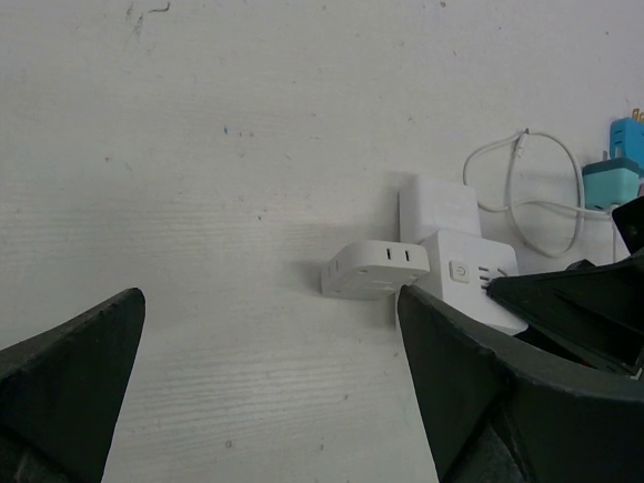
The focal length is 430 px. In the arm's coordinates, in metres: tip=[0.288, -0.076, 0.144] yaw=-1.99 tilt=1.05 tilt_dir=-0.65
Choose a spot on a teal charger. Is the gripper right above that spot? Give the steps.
Teal charger: at (611, 180)
Going straight down, the gripper lands at: (198, 290)
Error right in the image ~ 0.382 m
Error up in the image ~ 0.106 m
Image right, in the arm's axes = (cos(yaw), sin(yaw)) = (cos(-1.99), sin(-1.99)) = (-0.407, -0.913)
Image up, in the arm's axes = (-sin(yaw), cos(yaw)) = (0.913, -0.407)
Move = error right * image right + error up * image up = 0.382 * (-0.407, -0.913) + 0.106 * (0.913, -0.407) = (-0.059, -0.392) m
Target = tip + move = (0.288, -0.076) + (-0.059, -0.392) = (0.229, -0.468) m
Distance to move = sqrt((-0.059)**2 + (-0.392)**2) = 0.396 m
Lined up (within 0.02 m)? 0.396 >= 0.02, so no
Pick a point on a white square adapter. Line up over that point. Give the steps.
White square adapter: at (371, 269)
Going straight down, the gripper lands at: (198, 290)
Error right in the image ~ 0.089 m
Error up in the image ~ 0.013 m
Image right, in the arm's axes = (cos(yaw), sin(yaw)) = (cos(-1.99), sin(-1.99)) = (-0.407, -0.913)
Image up, in the arm's axes = (-sin(yaw), cos(yaw)) = (0.913, -0.407)
Move = error right * image right + error up * image up = 0.089 * (-0.407, -0.913) + 0.013 * (0.913, -0.407) = (-0.024, -0.087) m
Target = tip + move = (0.288, -0.076) + (-0.024, -0.087) = (0.264, -0.163) m
Distance to move = sqrt((-0.024)**2 + (-0.087)**2) = 0.090 m
Lined up to begin with (within 0.02 m)? 0.090 >= 0.02, so no
